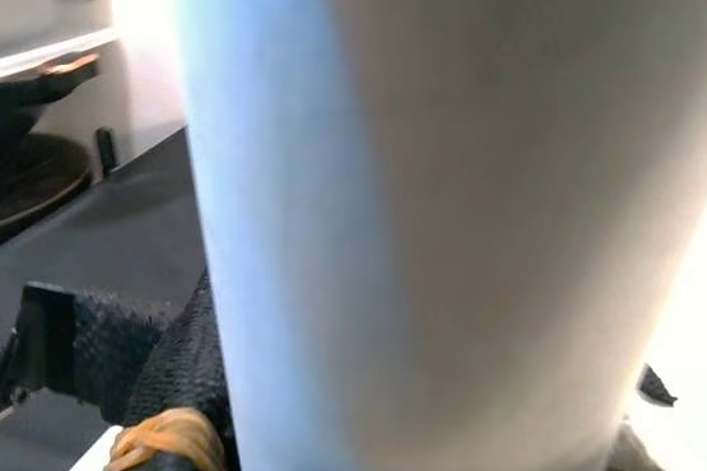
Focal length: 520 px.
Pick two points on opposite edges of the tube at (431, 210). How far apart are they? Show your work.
Physical span ≈ 5.1 cm
Endpoints: (200, 210), (702, 210)
Span in the image = 702 - 200 = 502 px
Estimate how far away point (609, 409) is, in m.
0.060
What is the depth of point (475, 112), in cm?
4.0
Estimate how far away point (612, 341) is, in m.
0.053
